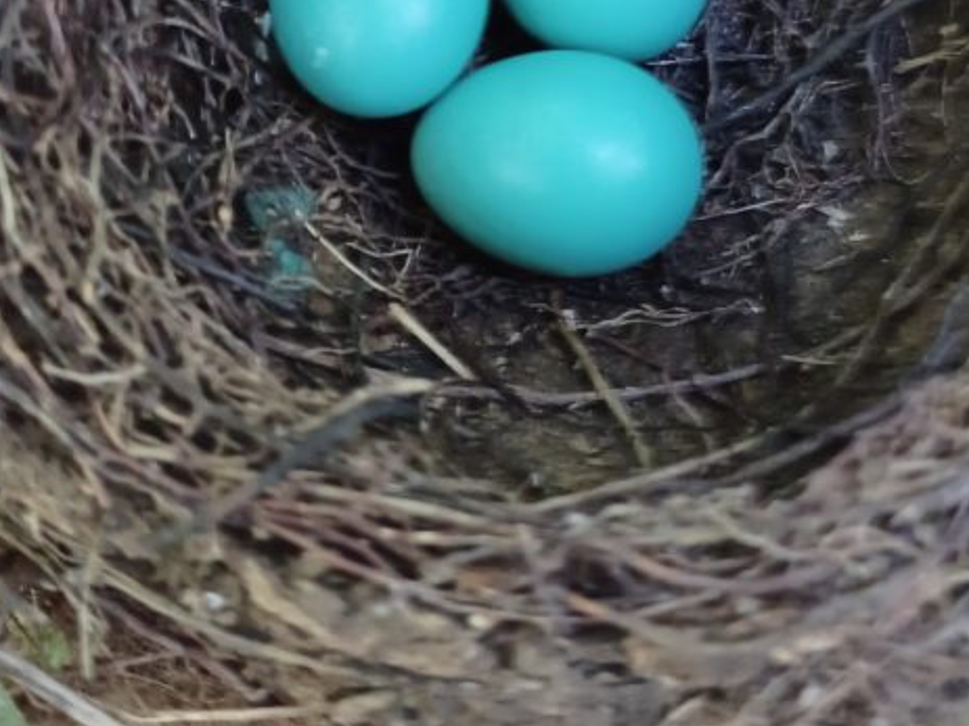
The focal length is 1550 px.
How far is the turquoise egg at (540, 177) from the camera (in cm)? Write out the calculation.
Edge pixels: (409, 164), (706, 164)
Actual span ≈ 2.5 cm
Span in pixels = 706 - 409 = 297 px
Depth = focal length × actual span / span in pixels = 1550 × 2.5 / 297 = 13.0 cm
